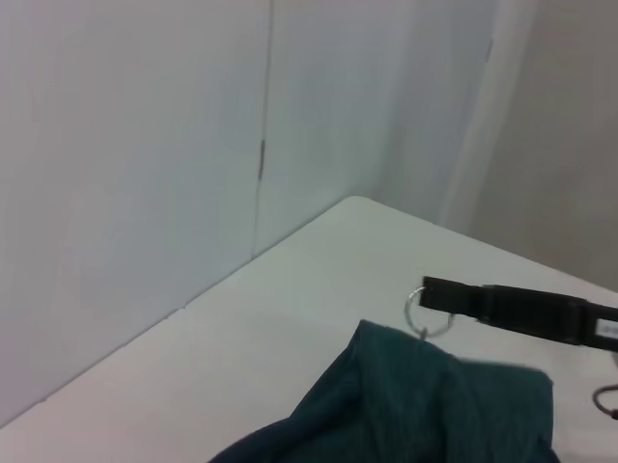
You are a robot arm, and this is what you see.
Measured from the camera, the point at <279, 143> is 59cm away.
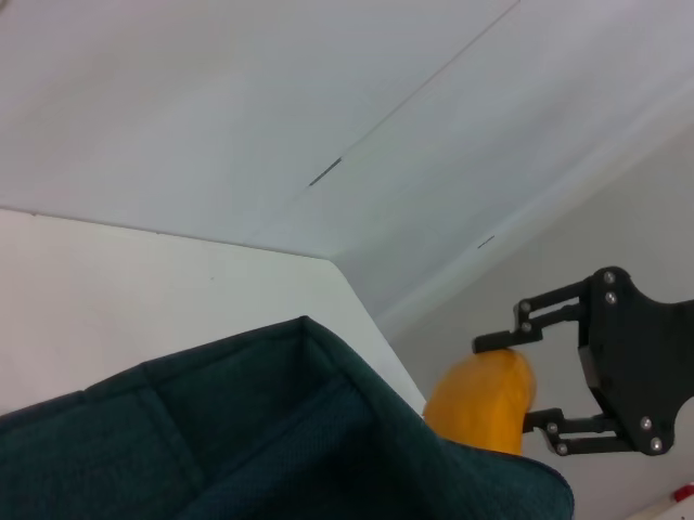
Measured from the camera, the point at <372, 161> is 68cm away.
